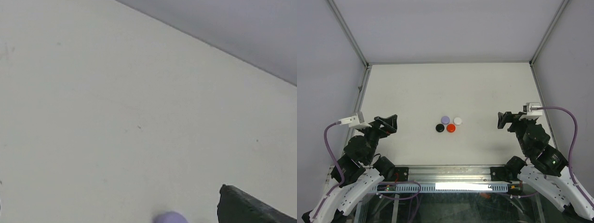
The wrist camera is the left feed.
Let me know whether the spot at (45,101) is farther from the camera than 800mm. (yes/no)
No.
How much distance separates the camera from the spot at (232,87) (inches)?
31.6in.
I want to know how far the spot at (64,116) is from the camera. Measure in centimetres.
49.6cm.
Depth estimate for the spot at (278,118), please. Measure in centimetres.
83.7cm.
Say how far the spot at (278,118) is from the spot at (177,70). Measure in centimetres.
26.8cm.
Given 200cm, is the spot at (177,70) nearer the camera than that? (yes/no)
Yes.
